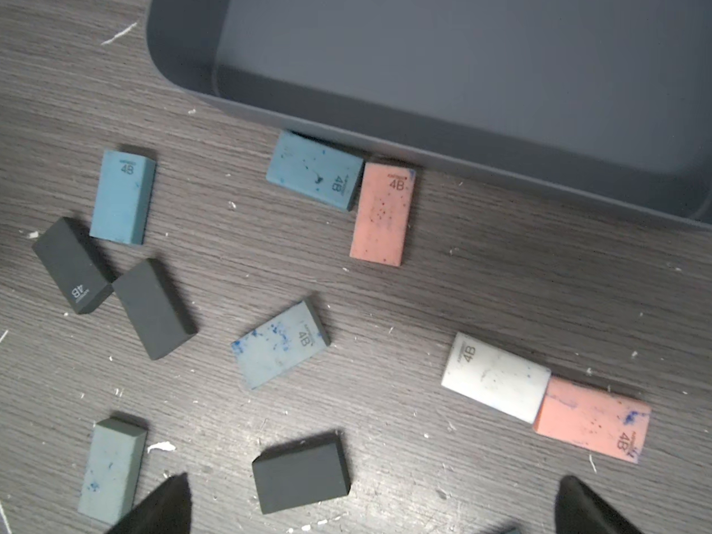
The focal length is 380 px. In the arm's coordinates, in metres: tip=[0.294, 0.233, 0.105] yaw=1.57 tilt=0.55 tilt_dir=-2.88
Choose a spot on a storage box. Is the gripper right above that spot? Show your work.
Storage box: pixel (500, 26)
Where the gripper would land: (414, 399)
Error right in the picture ≈ 0.043 m
Error up in the picture ≈ 0.170 m
Picture right, in the arm's axes = (cos(yaw), sin(yaw)) = (cos(1.57), sin(1.57)) = (0.001, 1.000)
Picture up, in the arm's axes = (-sin(yaw), cos(yaw)) = (-1.000, 0.001)
Move = error right · picture right + error up · picture up = 0.043 · (0.001, 1.000) + 0.170 · (-1.000, 0.001) = (-0.170, 0.043) m
New position = tip + move = (0.294, 0.233) + (-0.170, 0.043) = (0.124, 0.276) m
Length of the move = √((-0.170)² + 0.043²) = 0.175 m
Lined up (within 0.02 m)? 0.175 ≥ 0.02, so no
